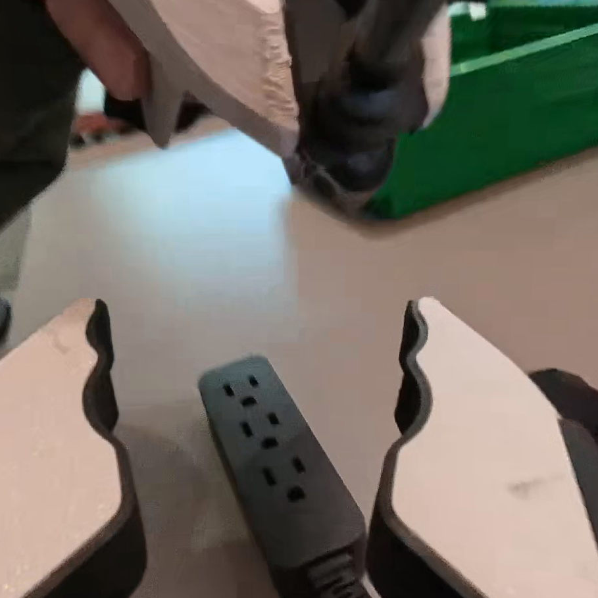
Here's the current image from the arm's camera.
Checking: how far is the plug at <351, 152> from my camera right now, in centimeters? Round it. About 10 cm from the camera.
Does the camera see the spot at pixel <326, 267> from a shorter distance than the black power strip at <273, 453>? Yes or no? No.
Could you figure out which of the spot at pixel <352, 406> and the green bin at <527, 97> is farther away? The green bin at <527, 97> is farther.
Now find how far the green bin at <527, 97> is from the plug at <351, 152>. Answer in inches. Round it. It's about 15 in.
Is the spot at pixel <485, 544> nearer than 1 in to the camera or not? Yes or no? No.
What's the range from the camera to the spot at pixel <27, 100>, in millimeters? 218 mm.
